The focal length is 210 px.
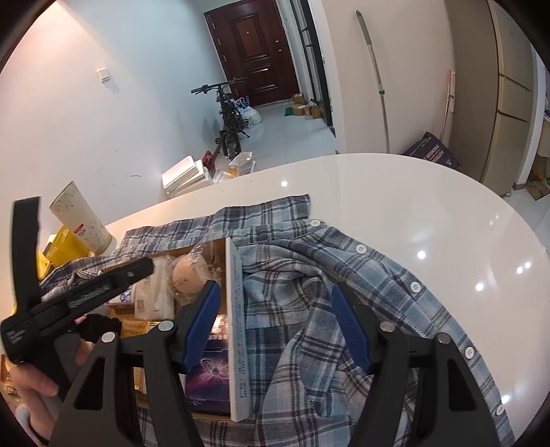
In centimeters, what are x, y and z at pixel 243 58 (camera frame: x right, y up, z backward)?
(-52.5, 296.5, -275.9)

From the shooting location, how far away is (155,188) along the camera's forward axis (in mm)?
1201

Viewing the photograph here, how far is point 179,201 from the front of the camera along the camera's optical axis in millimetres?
400

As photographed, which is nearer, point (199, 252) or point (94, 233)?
point (199, 252)

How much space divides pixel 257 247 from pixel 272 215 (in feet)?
0.220

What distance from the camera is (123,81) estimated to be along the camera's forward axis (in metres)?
0.817

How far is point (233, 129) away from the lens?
5.420ft

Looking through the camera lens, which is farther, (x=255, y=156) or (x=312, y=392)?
(x=255, y=156)

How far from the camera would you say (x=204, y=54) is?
209.4 centimetres

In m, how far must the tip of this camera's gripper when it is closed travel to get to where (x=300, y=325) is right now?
0.082

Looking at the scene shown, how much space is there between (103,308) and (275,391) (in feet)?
0.915

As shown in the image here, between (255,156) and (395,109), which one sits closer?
(395,109)

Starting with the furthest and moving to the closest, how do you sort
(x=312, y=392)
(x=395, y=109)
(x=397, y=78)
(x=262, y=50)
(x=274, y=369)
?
(x=262, y=50) → (x=395, y=109) → (x=397, y=78) → (x=274, y=369) → (x=312, y=392)

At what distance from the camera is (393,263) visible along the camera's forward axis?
201mm

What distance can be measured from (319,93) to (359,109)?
53.86 inches

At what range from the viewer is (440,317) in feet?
0.469

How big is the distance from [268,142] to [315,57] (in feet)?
3.690

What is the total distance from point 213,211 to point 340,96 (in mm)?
1202

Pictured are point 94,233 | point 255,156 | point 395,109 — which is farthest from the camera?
point 255,156

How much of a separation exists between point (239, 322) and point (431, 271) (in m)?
0.212

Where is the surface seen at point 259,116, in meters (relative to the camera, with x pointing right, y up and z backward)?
(-0.205, 1.571, -2.632)

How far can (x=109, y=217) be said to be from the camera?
80.2cm

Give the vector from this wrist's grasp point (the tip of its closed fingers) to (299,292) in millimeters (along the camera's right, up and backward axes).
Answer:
(24, -26, -76)

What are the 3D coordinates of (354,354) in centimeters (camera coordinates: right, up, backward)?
(3.0, -4.7, -6.6)

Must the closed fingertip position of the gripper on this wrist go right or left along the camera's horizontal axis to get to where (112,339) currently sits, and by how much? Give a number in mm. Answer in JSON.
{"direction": "left", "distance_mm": 62}

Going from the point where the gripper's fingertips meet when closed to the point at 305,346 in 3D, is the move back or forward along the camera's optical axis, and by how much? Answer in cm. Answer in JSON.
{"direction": "forward", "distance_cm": 2.5}

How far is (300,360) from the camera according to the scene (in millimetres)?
146
